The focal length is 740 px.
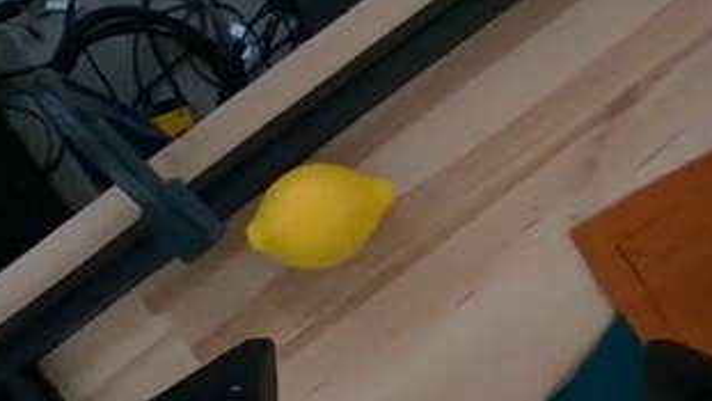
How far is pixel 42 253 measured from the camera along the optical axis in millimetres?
333

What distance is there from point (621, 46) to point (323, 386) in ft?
0.669

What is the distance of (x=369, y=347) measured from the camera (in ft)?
1.087

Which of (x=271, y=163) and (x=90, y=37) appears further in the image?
(x=90, y=37)

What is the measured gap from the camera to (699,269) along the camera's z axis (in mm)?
321

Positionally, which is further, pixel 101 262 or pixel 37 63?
pixel 37 63

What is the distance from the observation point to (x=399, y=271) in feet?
1.090

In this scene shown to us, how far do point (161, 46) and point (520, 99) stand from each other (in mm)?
939

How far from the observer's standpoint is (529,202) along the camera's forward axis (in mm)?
331

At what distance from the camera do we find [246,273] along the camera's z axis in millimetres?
335

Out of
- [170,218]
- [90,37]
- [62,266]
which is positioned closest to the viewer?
[170,218]

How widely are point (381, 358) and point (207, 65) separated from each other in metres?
0.913

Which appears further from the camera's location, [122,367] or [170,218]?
[122,367]

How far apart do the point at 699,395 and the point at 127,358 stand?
29.2 cm

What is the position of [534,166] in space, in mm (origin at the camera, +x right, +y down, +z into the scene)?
(81, -15, 332)

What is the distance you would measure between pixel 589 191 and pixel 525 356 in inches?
3.15

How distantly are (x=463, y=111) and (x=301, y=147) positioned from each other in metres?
0.075

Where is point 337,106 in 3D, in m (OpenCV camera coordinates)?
(-0.007, -0.040, 0.322)

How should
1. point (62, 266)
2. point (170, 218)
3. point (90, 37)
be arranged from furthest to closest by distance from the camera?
point (90, 37) > point (62, 266) > point (170, 218)

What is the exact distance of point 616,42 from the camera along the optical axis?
0.334m

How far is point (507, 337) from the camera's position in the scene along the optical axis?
1.079 ft

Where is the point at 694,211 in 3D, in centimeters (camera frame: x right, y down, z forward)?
(15.2, 0.5, 32.3)

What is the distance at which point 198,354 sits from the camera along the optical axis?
0.334 m
